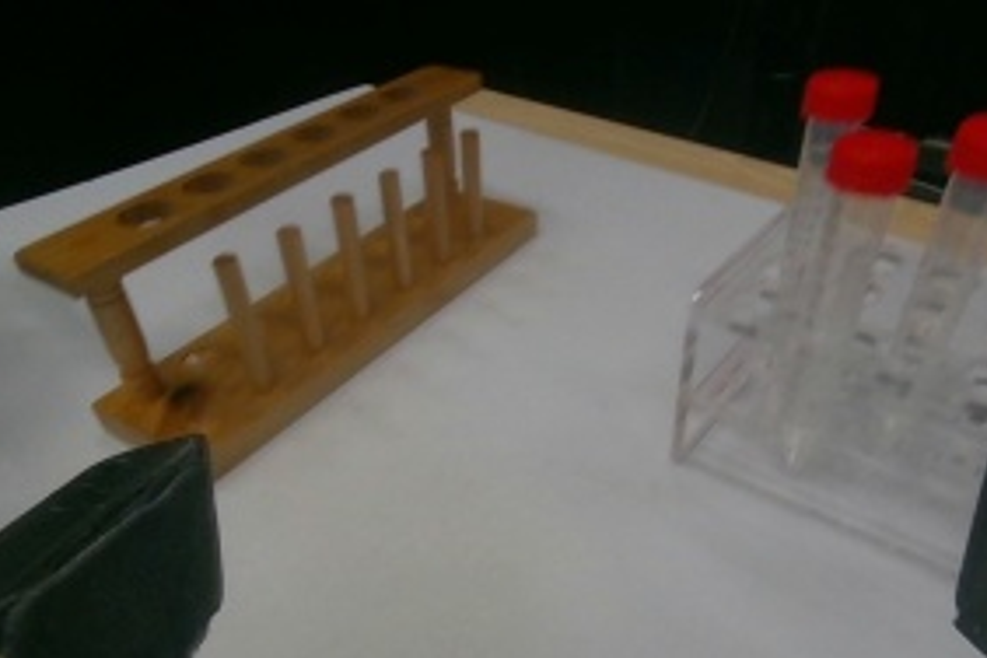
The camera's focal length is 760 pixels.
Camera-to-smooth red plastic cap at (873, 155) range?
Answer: 0.193 m
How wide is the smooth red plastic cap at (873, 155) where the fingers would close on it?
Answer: 0.020 m
